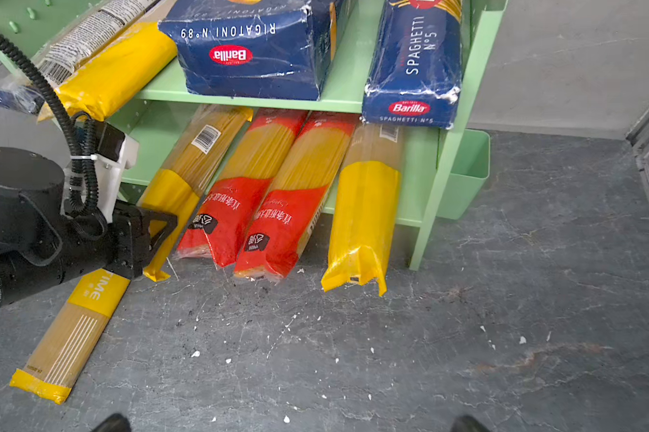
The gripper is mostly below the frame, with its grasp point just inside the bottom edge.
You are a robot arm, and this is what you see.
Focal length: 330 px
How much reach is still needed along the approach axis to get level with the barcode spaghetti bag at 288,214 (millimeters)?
292 millimeters

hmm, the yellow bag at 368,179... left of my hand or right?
right

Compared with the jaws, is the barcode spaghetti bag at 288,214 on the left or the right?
left

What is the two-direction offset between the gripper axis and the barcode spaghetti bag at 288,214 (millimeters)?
11 millimeters to the left / 53 millimeters down

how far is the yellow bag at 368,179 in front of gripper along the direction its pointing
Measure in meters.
0.317 meters

